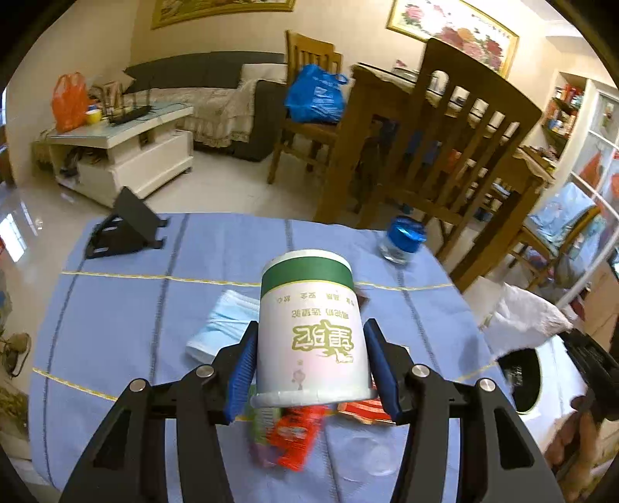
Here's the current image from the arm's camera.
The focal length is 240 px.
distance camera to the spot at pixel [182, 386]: 6 centimetres.
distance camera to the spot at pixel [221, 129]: 131 centimetres.
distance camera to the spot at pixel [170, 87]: 161 centimetres.
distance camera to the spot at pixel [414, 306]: 32 centimetres.
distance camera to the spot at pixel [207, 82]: 157 centimetres.
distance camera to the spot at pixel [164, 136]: 100 centimetres.
